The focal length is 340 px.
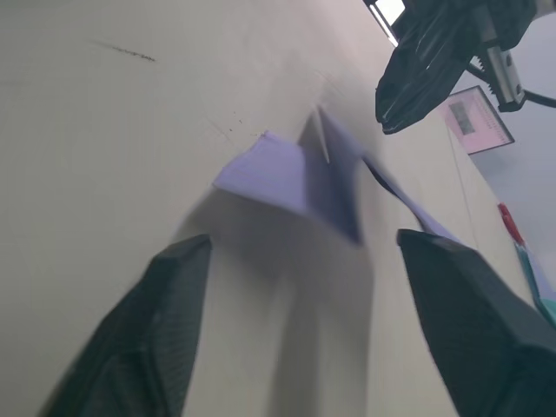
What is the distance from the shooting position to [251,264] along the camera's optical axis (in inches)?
4.19

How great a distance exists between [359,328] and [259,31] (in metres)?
0.149

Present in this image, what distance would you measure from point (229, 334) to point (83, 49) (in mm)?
87

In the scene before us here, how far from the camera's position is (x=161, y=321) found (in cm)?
6.0

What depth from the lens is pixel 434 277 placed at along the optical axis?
80 mm

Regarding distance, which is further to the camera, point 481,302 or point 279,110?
point 279,110

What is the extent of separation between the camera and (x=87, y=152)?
0.081 metres

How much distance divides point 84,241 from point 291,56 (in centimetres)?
15.6

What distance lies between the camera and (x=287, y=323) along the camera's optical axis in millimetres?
108

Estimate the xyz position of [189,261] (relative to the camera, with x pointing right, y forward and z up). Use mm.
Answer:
(-20, 78, -13)

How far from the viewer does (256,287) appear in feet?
0.343

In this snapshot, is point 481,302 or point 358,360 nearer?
point 481,302

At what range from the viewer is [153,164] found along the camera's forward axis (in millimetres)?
94

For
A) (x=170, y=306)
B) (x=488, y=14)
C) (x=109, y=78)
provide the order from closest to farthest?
(x=170, y=306)
(x=109, y=78)
(x=488, y=14)

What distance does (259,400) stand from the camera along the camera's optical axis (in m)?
0.090

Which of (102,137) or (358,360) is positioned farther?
(358,360)

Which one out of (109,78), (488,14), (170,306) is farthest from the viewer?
(488,14)

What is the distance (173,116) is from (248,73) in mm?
57

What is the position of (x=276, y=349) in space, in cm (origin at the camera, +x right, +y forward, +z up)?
(0.0, 10.1, -4.3)

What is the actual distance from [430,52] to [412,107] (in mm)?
22

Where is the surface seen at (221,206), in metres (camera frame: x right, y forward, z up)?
(-0.018, 0.106, 0.000)

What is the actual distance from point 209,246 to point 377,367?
8.6cm

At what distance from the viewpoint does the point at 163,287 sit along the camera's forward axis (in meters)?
0.066
